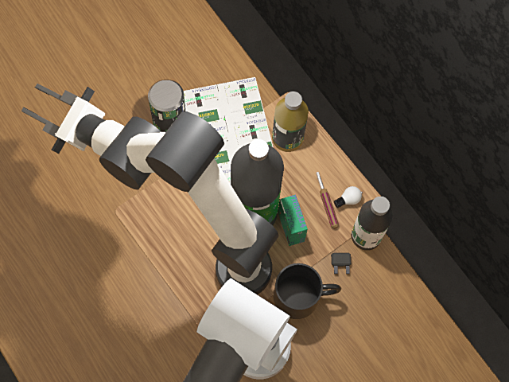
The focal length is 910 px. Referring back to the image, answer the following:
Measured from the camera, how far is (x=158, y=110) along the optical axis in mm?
1654

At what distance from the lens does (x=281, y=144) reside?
173.1 centimetres

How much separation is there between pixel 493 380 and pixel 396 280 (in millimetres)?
245

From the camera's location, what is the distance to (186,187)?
1280 mm

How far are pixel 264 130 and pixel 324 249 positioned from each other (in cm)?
26.2

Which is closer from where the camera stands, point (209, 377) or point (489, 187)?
point (209, 377)

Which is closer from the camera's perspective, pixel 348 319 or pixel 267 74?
pixel 348 319

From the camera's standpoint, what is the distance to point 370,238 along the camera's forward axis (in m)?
1.62

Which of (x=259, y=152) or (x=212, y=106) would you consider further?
(x=212, y=106)

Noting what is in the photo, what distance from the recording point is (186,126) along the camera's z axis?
1269 millimetres

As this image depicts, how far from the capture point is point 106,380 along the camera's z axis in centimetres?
160.0

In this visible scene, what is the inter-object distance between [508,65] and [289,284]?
57.5 centimetres

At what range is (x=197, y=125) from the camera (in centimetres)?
126.9

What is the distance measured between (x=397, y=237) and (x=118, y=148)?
125.6cm

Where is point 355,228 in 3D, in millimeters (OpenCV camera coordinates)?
(183, 67, 1648)

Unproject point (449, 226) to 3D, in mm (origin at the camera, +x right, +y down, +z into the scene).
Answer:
(506, 92, 2351)

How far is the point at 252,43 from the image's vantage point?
8.763 ft

